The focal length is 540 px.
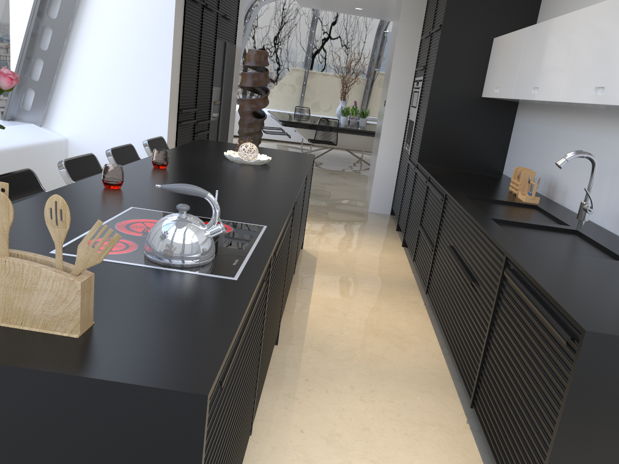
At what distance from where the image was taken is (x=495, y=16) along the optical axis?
15.7 feet

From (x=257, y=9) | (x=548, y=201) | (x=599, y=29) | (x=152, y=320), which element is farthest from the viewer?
(x=257, y=9)

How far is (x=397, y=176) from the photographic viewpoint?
661 cm

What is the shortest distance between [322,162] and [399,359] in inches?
307

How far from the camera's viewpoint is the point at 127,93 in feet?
16.7

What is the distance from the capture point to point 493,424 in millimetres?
2199

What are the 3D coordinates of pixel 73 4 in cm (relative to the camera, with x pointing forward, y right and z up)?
(485, -211, 204)

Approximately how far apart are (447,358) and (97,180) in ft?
7.05

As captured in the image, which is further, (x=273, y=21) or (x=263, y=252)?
(x=273, y=21)

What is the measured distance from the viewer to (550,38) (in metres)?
3.47

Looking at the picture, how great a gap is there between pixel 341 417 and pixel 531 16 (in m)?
4.02

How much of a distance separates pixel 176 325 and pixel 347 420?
1431 millimetres

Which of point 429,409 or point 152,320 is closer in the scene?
point 152,320

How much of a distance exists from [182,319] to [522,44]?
12.0 ft

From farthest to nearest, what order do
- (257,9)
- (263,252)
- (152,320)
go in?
1. (257,9)
2. (263,252)
3. (152,320)

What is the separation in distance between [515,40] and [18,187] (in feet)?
11.9

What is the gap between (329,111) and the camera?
44.0 feet

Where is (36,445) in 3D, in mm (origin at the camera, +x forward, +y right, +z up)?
(1057, -532, -417)

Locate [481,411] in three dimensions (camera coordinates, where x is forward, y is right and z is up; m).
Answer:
(2.39, 0.75, -0.79)

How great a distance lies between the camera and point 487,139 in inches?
199

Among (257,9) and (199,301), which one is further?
(257,9)

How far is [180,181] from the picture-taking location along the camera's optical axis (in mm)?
2835

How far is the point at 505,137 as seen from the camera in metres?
5.05
